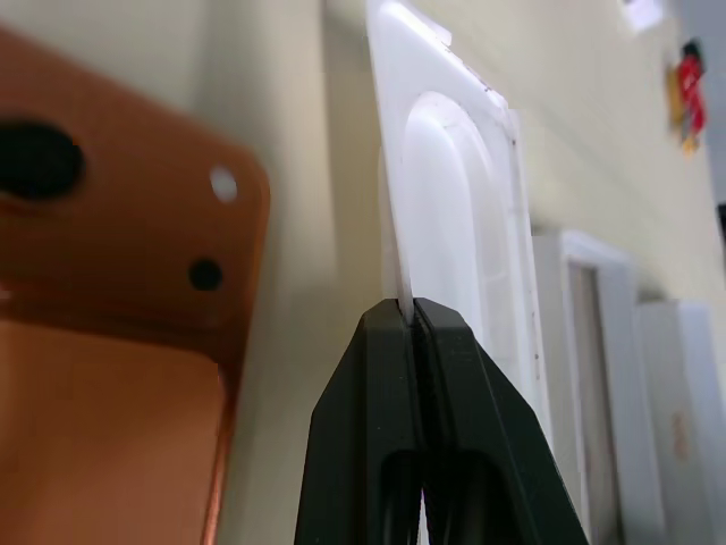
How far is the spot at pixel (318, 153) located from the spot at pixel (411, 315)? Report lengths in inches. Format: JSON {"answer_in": 2.8}
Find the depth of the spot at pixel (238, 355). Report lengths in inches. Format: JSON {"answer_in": 3.8}
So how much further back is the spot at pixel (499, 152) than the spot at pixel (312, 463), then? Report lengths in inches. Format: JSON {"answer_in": 4.6}
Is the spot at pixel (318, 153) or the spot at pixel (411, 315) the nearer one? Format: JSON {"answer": "spot at pixel (411, 315)"}
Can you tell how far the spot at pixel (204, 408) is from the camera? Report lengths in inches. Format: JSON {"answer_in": 3.5}
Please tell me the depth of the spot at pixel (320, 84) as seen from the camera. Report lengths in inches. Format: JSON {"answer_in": 5.7}
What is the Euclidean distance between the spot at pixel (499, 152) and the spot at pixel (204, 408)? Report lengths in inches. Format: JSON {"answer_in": 5.7}
